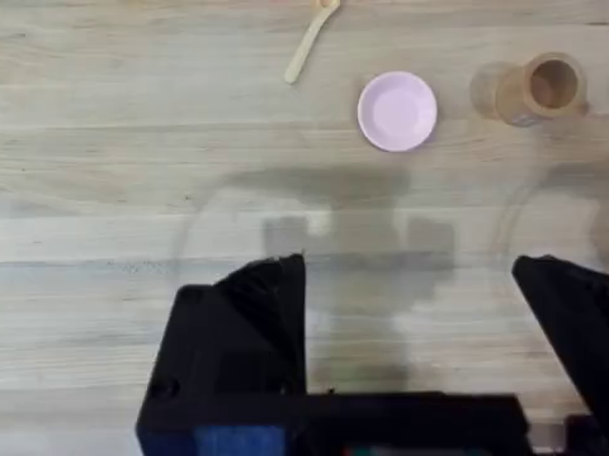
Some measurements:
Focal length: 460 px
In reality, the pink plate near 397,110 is 0.080 m wide.
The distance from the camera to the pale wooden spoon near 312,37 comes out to 0.467 m.
